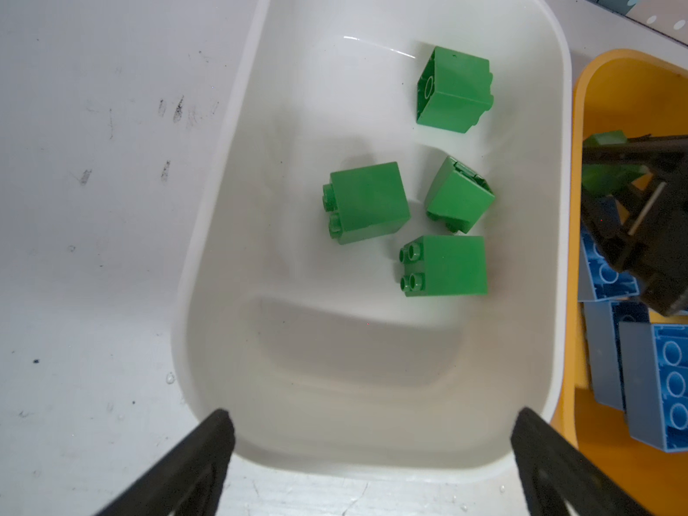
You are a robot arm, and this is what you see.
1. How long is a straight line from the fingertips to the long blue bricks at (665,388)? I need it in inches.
7.2
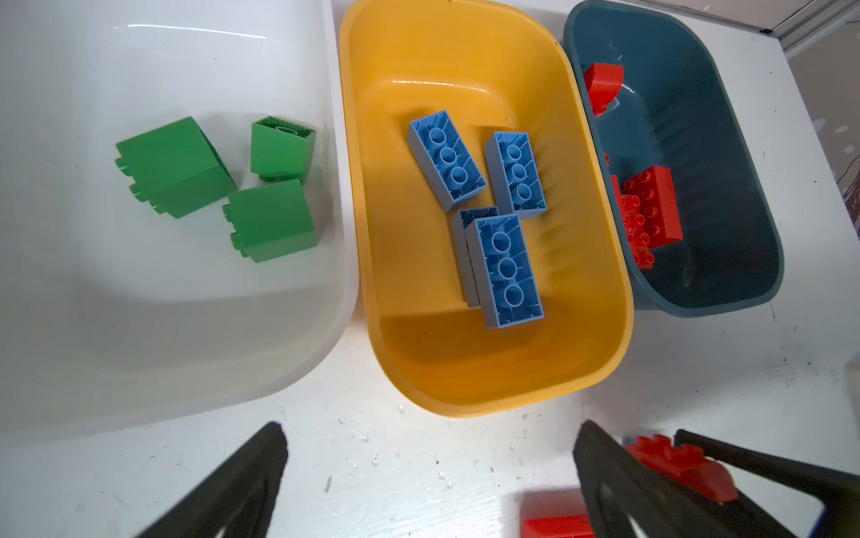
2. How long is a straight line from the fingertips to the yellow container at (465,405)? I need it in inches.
2.2
